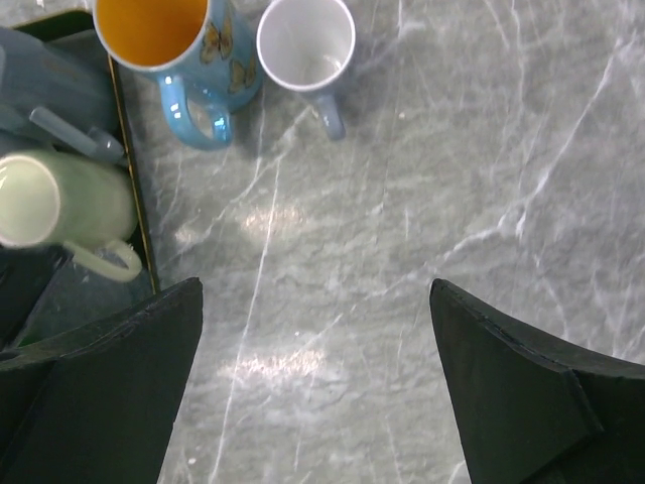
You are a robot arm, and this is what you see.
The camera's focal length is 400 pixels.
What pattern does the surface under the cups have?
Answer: It is grey with white, marble-like veins running across it.
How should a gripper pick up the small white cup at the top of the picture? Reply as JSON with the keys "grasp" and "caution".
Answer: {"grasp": "Take hold of its handle, or pinch the rim with one finger inside and one outside", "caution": "Use gentle force and avoid knocking the cup beside it"}
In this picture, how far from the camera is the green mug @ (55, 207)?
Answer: 298 millimeters.
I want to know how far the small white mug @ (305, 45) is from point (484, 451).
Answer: 304 millimeters.
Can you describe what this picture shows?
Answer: A view from above, with two dark gripper fingers at the bottom, shows several mugs, some standing on a grey veined surface and others lying in a dark tray at the left.
